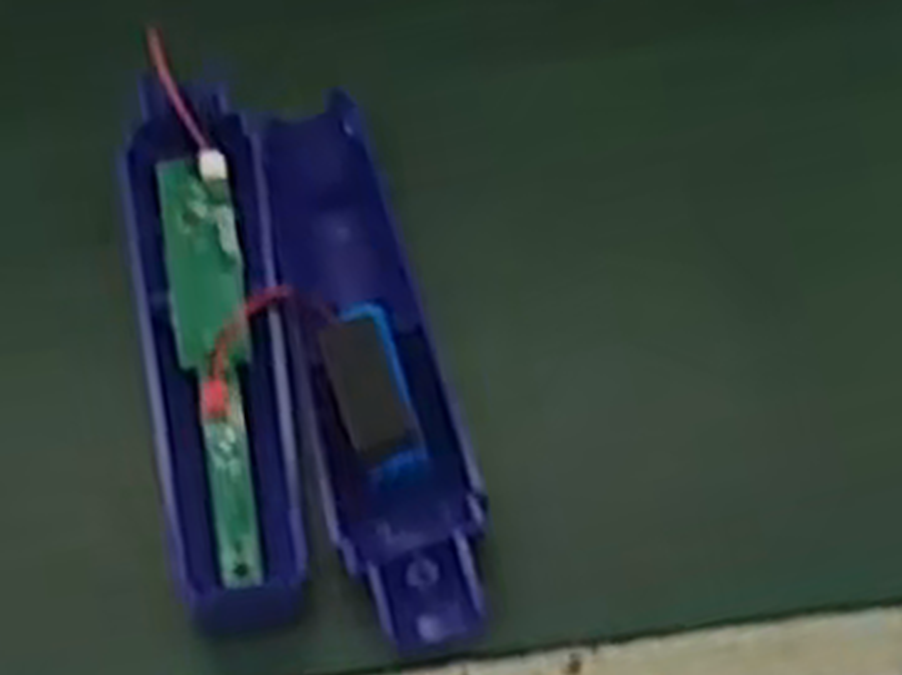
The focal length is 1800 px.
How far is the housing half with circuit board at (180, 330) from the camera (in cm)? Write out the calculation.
Endpoints: (151, 74), (229, 634)
Actual size ≈ 15.2 cm
Size in the image = sqrt((229 - 151)^2 + (634 - 74)^2) = 565 px
Depth = focal length * actual size / size in the image = 1800 * 15.2 / 565 = 48.4 cm
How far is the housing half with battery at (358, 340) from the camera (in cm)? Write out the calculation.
Endpoints: (274, 118), (450, 650)
Actual size ≈ 14.8 cm
Size in the image = sqrt((450 - 274)^2 + (650 - 118)^2) = 560 px
Depth = focal length * actual size / size in the image = 1800 * 14.8 / 560 = 47.6 cm
